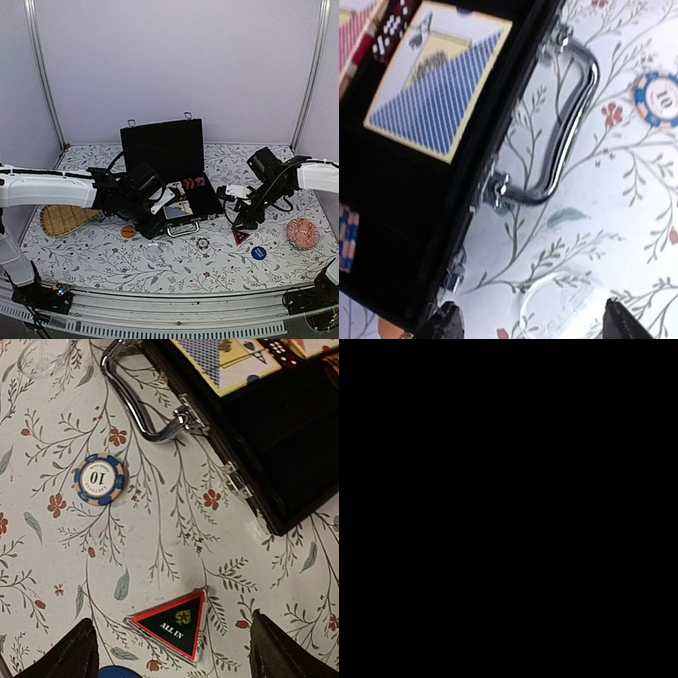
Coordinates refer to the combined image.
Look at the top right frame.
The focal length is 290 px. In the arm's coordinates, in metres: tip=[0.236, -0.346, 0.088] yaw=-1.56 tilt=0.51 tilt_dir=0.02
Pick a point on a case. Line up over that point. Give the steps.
Case: at (399, 183)
Where the gripper would land: (533, 261)
Error right in the image ~ -0.079 m
Error up in the image ~ 0.048 m
Image right, in the arm's axes = (cos(yaw), sin(yaw)) = (cos(-1.56), sin(-1.56)) = (0.011, -1.000)
Image up, in the arm's axes = (-sin(yaw), cos(yaw)) = (1.000, 0.011)
Move = error right * image right + error up * image up = -0.079 * (0.011, -1.000) + 0.048 * (1.000, 0.011) = (0.047, 0.080) m
New position = tip + move = (0.236, -0.346) + (0.047, 0.080) = (0.283, -0.266) m
Length of the move = sqrt(0.047**2 + 0.080**2) = 0.093 m
Lined up already (within 0.02 m)? 0.093 >= 0.02, so no
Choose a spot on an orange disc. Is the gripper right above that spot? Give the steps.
Orange disc: at (395, 337)
Where the gripper would land: (533, 261)
Error right in the image ~ -0.101 m
Error up in the image ~ -0.066 m
Image right, in the arm's axes = (cos(yaw), sin(yaw)) = (cos(-1.56), sin(-1.56)) = (0.011, -1.000)
Image up, in the arm's axes = (-sin(yaw), cos(yaw)) = (1.000, 0.011)
Move = error right * image right + error up * image up = -0.101 * (0.011, -1.000) + (-0.066) * (1.000, 0.011) = (-0.067, 0.100) m
New position = tip + move = (0.236, -0.346) + (-0.067, 0.100) = (0.169, -0.246) m
Length of the move = sqrt((-0.067)**2 + 0.100**2) = 0.120 m
Lined up (within 0.02 m)? 0.120 >= 0.02, so no
